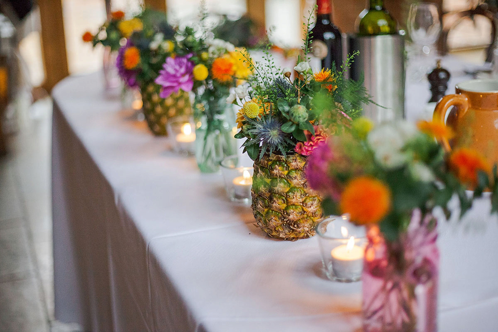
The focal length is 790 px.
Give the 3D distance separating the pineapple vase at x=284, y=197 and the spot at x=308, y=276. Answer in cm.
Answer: about 12.1 centimeters
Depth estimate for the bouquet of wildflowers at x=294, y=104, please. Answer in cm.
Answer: about 106.3 centimeters
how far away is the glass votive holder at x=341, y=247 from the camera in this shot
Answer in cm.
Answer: about 99.0 centimeters
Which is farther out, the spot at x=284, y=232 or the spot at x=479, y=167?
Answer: the spot at x=284, y=232
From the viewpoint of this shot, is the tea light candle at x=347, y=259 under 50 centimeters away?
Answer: no
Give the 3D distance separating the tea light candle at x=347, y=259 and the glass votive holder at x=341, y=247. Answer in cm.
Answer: about 1.6 centimeters
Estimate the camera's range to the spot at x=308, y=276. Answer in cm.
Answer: about 103.7 centimeters
